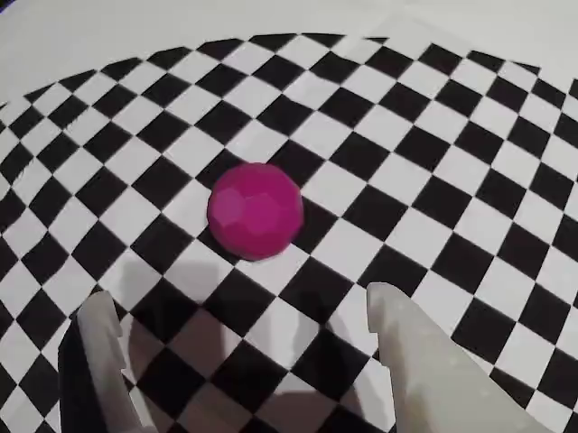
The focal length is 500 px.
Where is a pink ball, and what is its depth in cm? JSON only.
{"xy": [256, 210], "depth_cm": 16.1}
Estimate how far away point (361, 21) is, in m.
0.261
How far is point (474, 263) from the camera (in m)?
0.183
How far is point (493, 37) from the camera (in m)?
0.258
